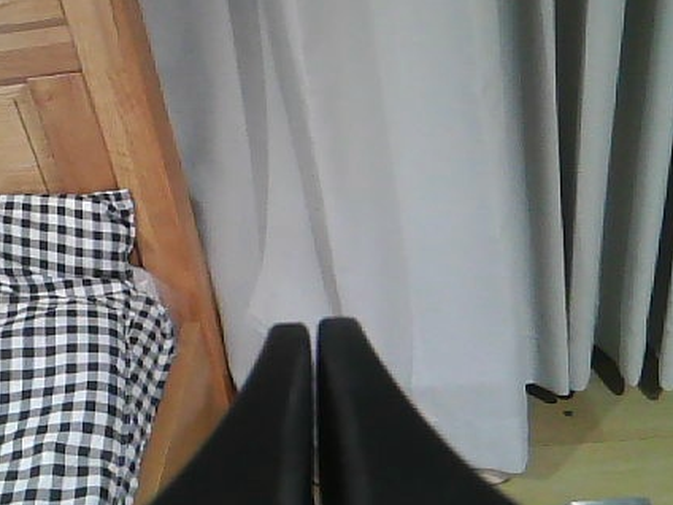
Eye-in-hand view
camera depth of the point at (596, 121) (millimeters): 1058
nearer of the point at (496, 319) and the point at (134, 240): point at (134, 240)
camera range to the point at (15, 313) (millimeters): 806
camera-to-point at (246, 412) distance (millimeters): 91
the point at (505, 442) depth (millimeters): 1170
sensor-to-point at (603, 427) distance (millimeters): 1330
